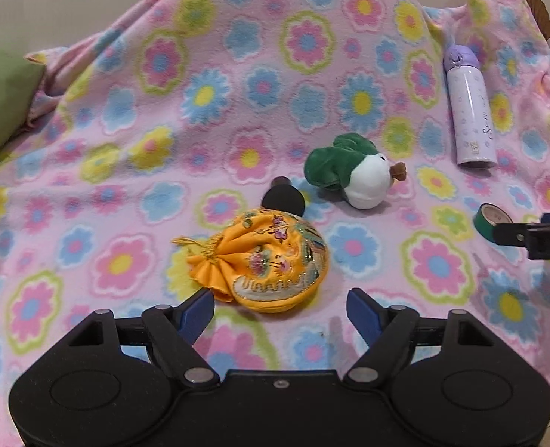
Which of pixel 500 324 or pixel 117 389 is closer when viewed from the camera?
pixel 117 389

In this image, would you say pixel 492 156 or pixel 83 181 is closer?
pixel 83 181

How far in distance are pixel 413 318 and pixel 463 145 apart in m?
0.33

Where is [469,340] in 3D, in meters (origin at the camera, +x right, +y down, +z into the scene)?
(0.067, 0.040, 0.072)

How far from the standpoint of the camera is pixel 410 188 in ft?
0.95

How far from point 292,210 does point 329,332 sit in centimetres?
10.7

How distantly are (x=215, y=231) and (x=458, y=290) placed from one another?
0.685 feet

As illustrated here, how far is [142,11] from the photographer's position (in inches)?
9.63

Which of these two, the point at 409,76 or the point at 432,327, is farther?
the point at 409,76

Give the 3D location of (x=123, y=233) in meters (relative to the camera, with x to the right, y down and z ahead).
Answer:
(-0.140, 0.009, 0.230)

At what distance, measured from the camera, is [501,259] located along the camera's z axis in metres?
0.20

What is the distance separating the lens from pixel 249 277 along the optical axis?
0.533 feet

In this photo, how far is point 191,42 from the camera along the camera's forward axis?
0.873 feet

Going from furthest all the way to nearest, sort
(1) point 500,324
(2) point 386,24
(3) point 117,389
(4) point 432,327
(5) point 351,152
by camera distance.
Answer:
(2) point 386,24
(5) point 351,152
(1) point 500,324
(4) point 432,327
(3) point 117,389

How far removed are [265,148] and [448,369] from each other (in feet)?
0.95

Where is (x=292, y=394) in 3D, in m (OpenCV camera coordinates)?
(0.004, 0.038, 0.054)

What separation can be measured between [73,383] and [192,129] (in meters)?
0.28

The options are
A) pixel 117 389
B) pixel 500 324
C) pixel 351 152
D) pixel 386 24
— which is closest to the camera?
pixel 117 389

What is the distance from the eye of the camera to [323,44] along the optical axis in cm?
28.0

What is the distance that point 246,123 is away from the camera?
0.983 feet

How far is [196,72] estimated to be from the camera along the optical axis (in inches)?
11.33

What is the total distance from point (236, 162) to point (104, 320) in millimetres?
249

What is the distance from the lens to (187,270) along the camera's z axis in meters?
0.20
